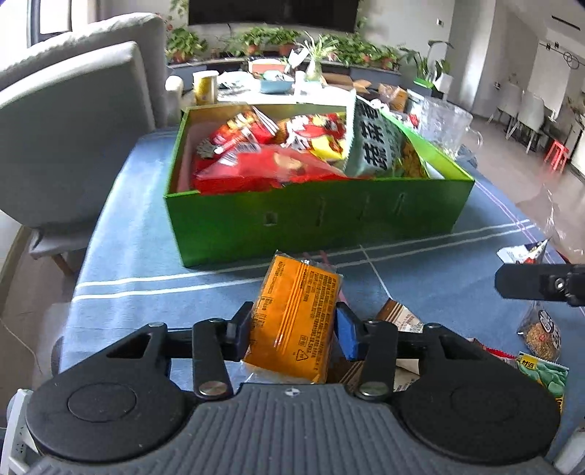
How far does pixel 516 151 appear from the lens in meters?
2.500

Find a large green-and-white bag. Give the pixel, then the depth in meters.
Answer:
(373, 142), 0.199 meters

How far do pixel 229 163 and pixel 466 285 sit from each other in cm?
22.1

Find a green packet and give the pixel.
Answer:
(544, 372)

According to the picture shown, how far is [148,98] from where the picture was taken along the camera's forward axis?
1.436 feet

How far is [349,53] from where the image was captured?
2.060 metres

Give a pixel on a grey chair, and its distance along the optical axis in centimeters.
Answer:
(73, 128), 35.9 centimeters

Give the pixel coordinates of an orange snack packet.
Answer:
[298, 310]

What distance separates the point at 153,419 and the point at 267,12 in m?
2.657

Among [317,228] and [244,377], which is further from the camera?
[317,228]

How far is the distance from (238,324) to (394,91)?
281.3 centimetres

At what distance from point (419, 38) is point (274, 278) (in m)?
3.463

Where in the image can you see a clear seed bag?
(541, 332)

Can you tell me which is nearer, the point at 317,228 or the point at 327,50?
the point at 317,228

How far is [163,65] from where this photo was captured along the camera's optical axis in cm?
46.1

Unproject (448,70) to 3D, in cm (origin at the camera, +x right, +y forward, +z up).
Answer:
(188.0, 235.1, 207.2)

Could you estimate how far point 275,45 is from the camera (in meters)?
1.888

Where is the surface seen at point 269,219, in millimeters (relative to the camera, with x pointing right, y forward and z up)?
(-14, 193, 18)

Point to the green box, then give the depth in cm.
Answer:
(314, 223), 20.6 cm

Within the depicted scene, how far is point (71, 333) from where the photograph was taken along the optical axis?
145mm

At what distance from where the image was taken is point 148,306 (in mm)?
174

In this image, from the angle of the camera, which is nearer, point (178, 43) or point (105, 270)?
point (105, 270)

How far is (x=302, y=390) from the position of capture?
6.1 centimetres
